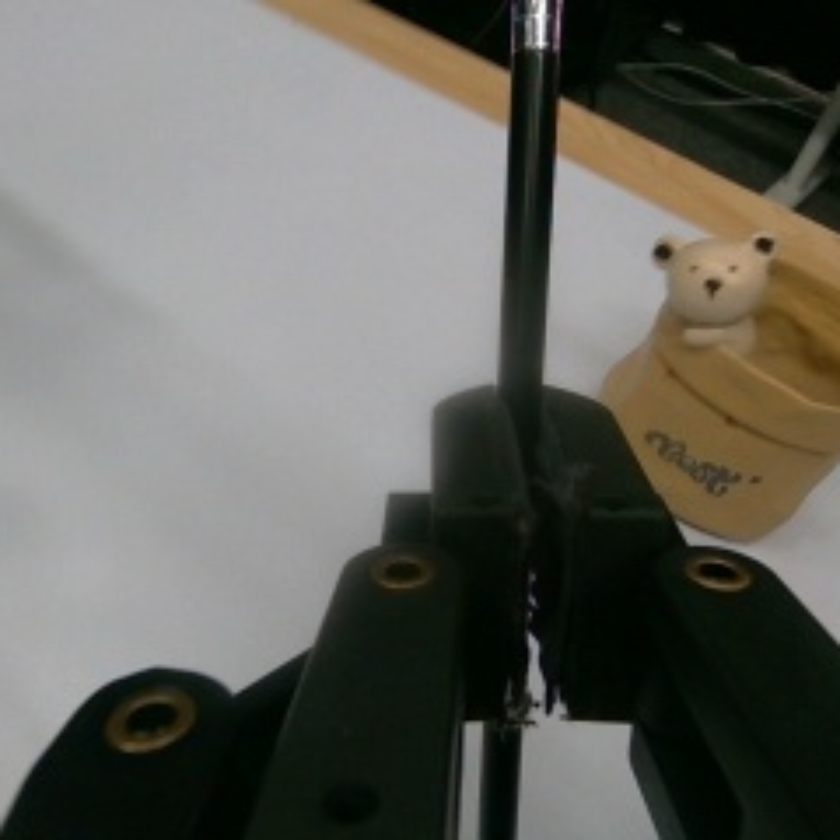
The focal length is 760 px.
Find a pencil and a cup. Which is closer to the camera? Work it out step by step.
Pencil: at (530, 211), depth ≈ 9.7 cm
Cup: at (768, 428), depth ≈ 22.9 cm
Compare the depths: 9.7 < 22.9
Answer: pencil
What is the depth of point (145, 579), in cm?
23.7
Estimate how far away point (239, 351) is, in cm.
30.2
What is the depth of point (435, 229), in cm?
37.0
